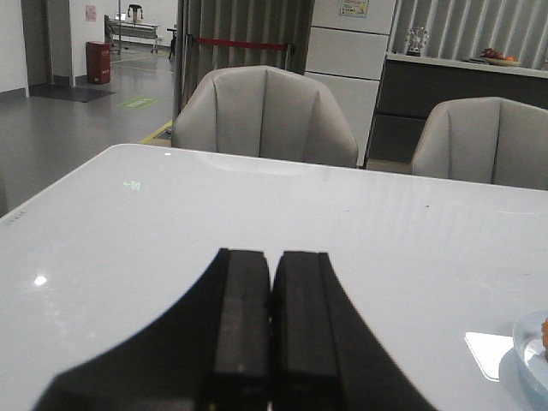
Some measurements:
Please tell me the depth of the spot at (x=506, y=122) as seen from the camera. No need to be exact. 109cm
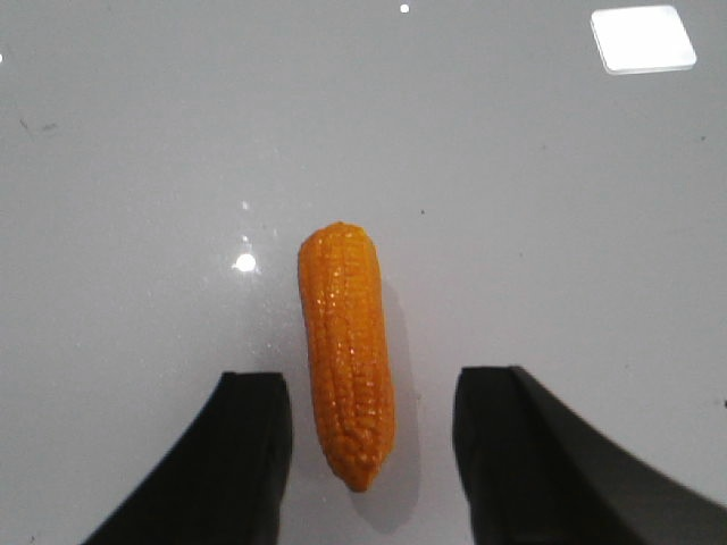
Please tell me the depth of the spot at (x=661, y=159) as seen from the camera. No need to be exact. 35cm
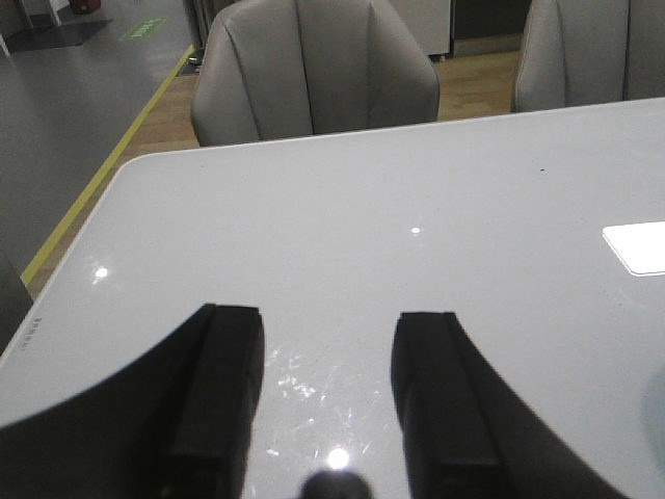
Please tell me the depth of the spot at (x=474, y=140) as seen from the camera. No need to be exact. 77cm
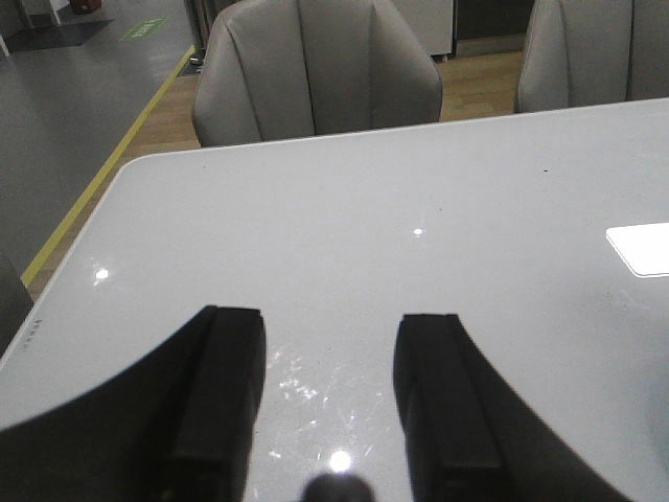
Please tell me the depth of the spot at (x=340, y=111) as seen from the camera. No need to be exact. 108cm
